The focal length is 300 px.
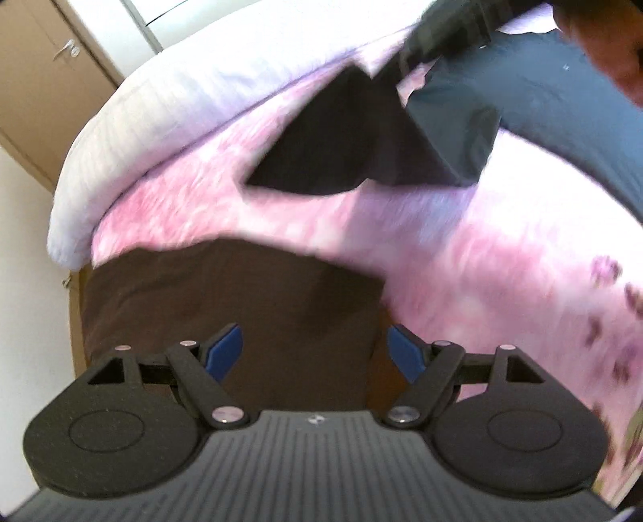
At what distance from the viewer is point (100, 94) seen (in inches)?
50.62

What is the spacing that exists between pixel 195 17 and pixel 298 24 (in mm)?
1651

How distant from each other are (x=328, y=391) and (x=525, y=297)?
0.199 metres

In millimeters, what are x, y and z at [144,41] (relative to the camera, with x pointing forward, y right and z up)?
(1368, -1145, 1460)

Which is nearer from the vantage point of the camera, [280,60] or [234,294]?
[234,294]

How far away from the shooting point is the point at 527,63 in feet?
1.304

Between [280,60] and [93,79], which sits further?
[93,79]

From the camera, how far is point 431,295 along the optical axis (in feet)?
0.877

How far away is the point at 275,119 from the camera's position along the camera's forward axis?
507mm

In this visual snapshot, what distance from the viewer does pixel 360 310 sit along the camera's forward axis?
0.887 ft

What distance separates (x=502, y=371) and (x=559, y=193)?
0.322 meters

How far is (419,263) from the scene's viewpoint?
28.8cm

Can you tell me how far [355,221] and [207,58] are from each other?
49.1 cm

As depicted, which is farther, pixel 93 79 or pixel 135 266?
pixel 93 79

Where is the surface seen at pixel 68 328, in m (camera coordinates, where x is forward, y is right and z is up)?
(1.064, -1.194, -0.332)

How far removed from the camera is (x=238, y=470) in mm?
45

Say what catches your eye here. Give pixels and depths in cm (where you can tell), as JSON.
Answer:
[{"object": "brown door", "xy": [52, 60]}, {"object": "dark teal cloth", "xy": [542, 105], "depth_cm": 33.6}, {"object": "dark garment", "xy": [342, 136]}, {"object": "white folded duvet", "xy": [168, 112], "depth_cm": 47.6}, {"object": "pink floral bedspread", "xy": [461, 257], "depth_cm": 27.5}, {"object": "bed", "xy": [295, 224], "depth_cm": 36.4}]

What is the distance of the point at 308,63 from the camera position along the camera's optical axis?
532 millimetres
